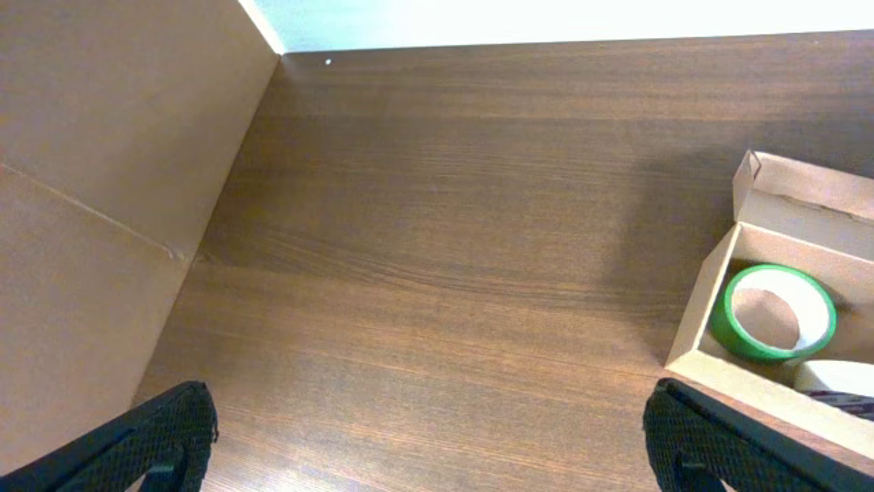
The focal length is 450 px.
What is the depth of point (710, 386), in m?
0.439
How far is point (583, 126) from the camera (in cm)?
61.0
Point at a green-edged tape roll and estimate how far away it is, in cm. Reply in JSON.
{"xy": [779, 279], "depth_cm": 43.8}
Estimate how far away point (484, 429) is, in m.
0.481
